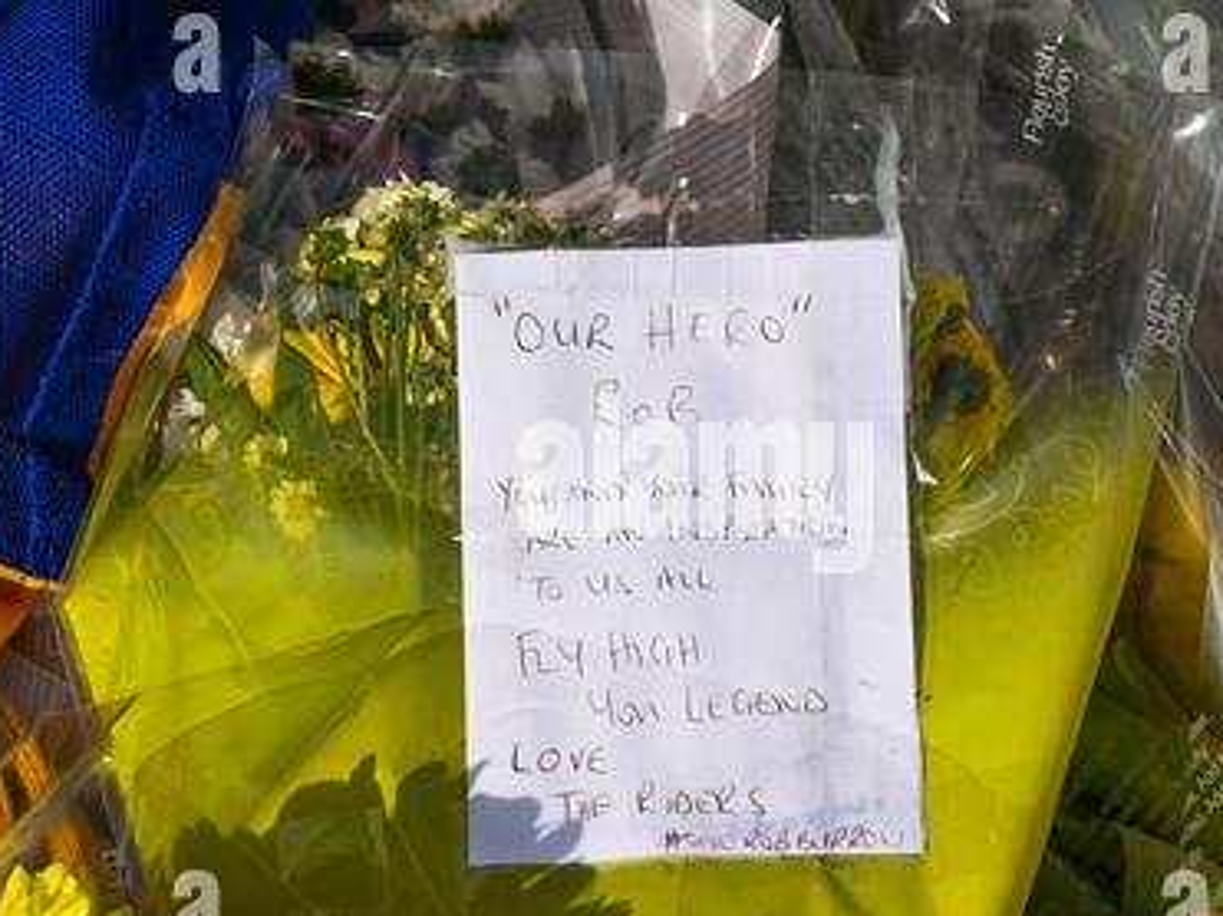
The handwritten note width? (Unit: millimetres) Leave out the unit.
Answer:
147
depth of the handwritten note
(Unit: millimetres) Leave out the unit.
Answer:
974
